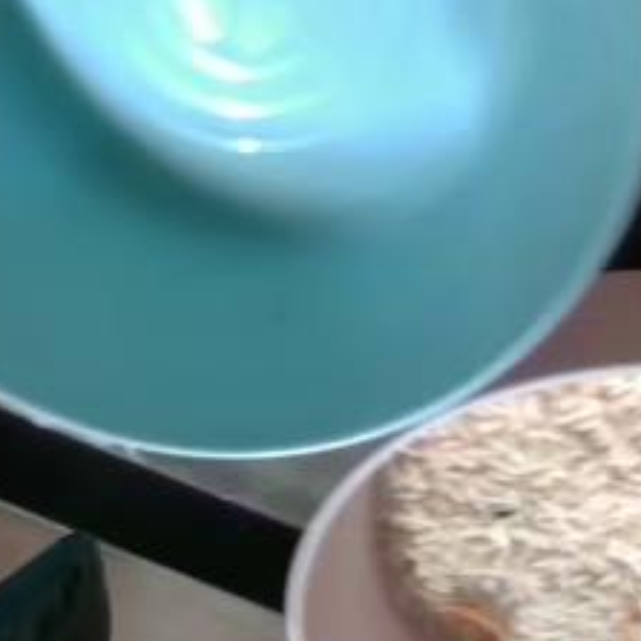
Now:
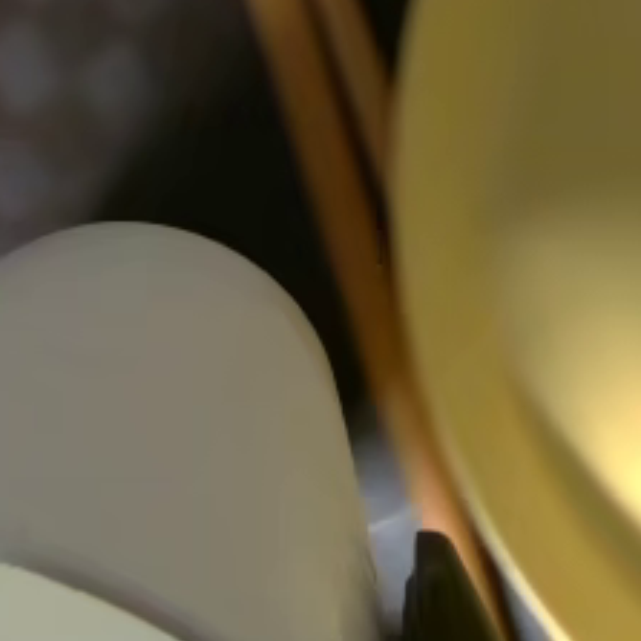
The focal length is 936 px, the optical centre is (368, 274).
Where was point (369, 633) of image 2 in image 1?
on the gripper
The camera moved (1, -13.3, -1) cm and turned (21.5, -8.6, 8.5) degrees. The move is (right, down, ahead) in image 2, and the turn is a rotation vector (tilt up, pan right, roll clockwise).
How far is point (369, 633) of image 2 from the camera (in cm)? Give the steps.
Match in image 1: it moves with the camera, so can't triangulate
Depth ≈ 8.0 cm
